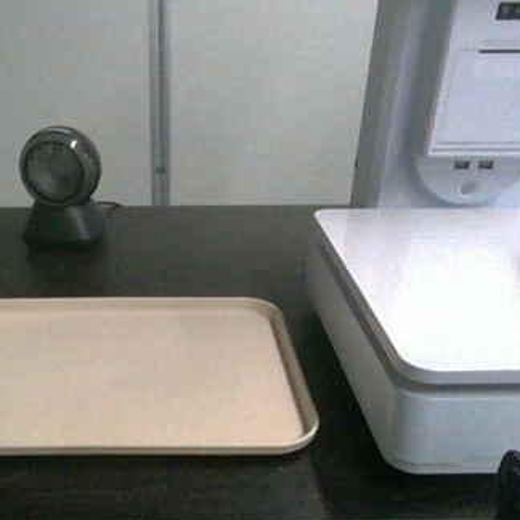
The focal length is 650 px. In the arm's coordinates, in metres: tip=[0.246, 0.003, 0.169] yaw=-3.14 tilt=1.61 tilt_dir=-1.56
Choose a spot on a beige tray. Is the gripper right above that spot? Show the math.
Beige tray: at (174, 374)
Going straight down, the gripper lands: below the picture
Offset right in the picture: about -0.004 m
Offset up in the picture: about 0.362 m
Picture right, in the arm's axes = (cos(yaw), sin(yaw)) = (cos(-3.14), sin(-3.14)) = (-1.000, -0.002)
Picture up, in the arm's axes = (-sin(yaw), cos(yaw)) = (0.002, -1.000)
Move = offset right * picture right + offset up * picture up = -0.004 * (-1.000, -0.002) + 0.362 * (0.002, -1.000) = (0.005, -0.362) m
Target = tip + move = (0.246, 0.003) + (0.005, -0.362) = (0.251, -0.359) m
Distance to move = sqrt(0.005^2 + (-0.362)^2) = 0.362 m
Lined up (within 0.02 m)? 0.362 >= 0.02, so no
